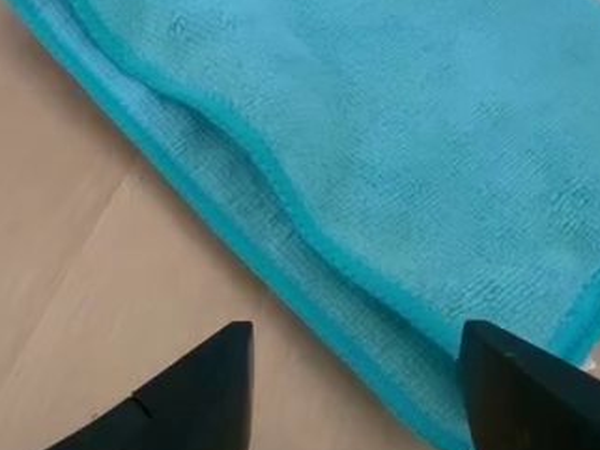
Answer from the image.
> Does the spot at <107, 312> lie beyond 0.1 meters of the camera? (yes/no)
yes
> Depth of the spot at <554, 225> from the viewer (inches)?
From the viewpoint of this photo, the spot at <554, 225> is 6.5 inches away.
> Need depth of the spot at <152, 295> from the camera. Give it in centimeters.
The spot at <152, 295> sits 15.2 centimeters from the camera.
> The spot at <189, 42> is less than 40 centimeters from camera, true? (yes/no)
yes
